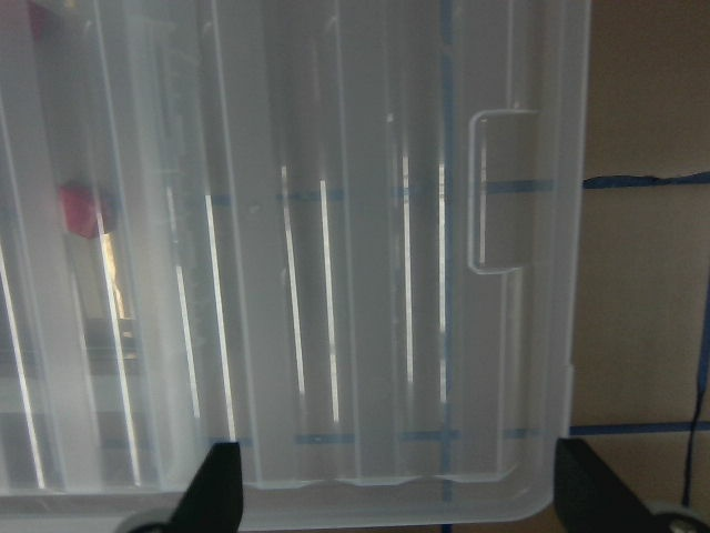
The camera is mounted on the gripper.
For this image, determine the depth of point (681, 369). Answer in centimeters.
47.9
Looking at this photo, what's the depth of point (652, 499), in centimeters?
51.0
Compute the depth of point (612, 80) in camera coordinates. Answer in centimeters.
42.2
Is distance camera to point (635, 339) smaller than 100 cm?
yes
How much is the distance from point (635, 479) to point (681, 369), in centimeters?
12.1
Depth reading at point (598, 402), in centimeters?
48.8
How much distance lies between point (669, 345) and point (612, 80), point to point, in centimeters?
24.6
